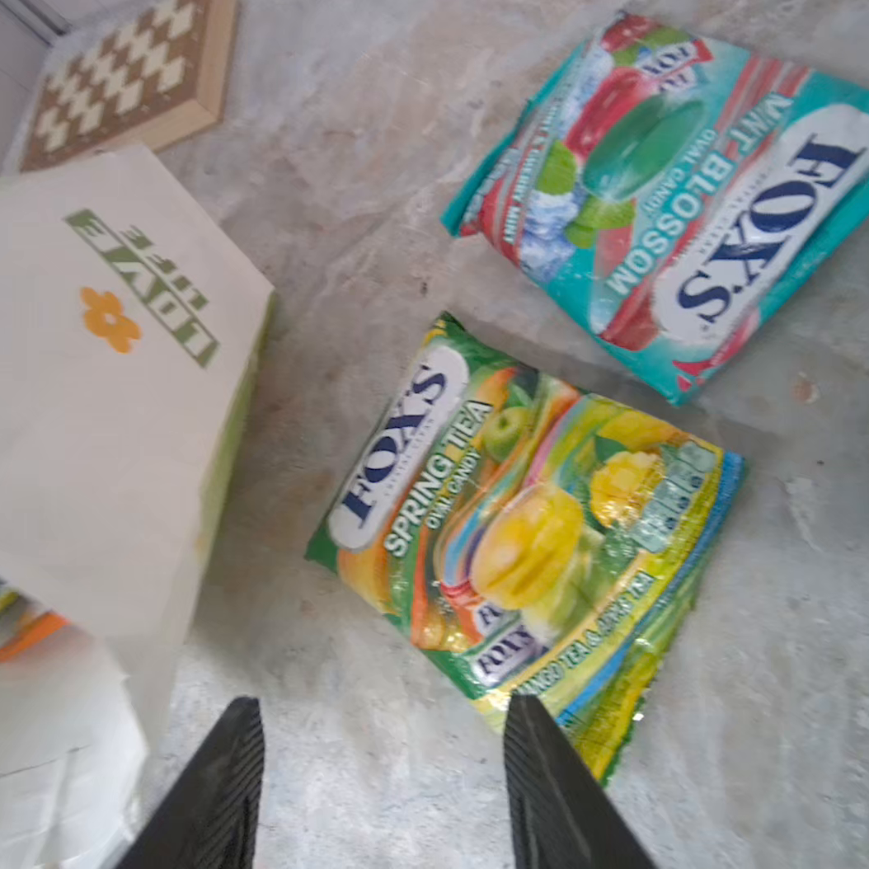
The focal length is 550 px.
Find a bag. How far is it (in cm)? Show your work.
Pixel: (691, 166)
Edges: (589, 40), (833, 251)
Size in the image = sqrt((833 - 589)**2 + (251 - 40)**2) = 323 px
True size ~ 13.7 cm
Distance = focal length * true size / size in the image = 550 * 13.7 / 323 = 23.3 cm
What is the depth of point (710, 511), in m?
0.200
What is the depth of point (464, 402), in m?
0.243
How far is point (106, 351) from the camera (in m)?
0.194
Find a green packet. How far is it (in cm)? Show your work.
Pixel: (520, 527)
Edges: (355, 464), (679, 622)
Size in the image = sqrt((679 - 355)**2 + (622 - 464)**2) = 360 px
True size ~ 14.3 cm
Distance = focal length * true size / size in the image = 550 * 14.3 / 360 = 21.8 cm
